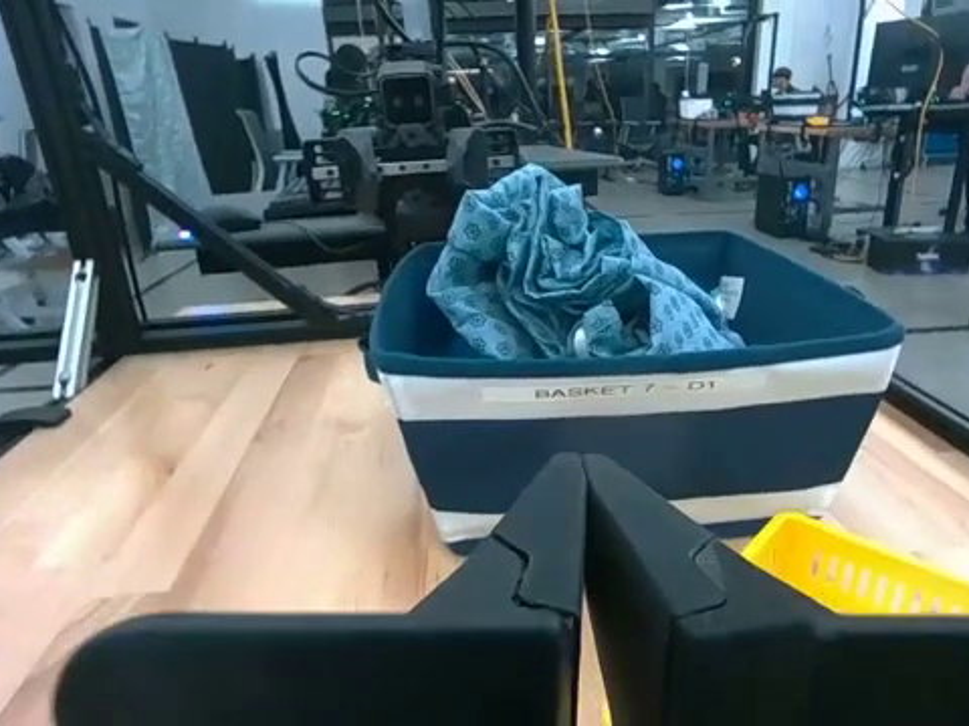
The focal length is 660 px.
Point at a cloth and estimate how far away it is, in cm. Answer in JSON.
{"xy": [554, 289], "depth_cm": 36.0}
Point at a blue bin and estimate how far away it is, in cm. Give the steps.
Location: (731, 424)
Edges: (387, 393), (890, 378)
Size in pixels = sqrt((890 - 387)^2 + (393 - 378)^2) = 503 px
Real size ≈ 25.6 cm
Depth = focal length * real size / size in pixels = 660 * 25.6 / 503 = 33.6 cm
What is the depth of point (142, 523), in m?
0.42
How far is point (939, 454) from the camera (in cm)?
47.4
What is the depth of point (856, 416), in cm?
34.6
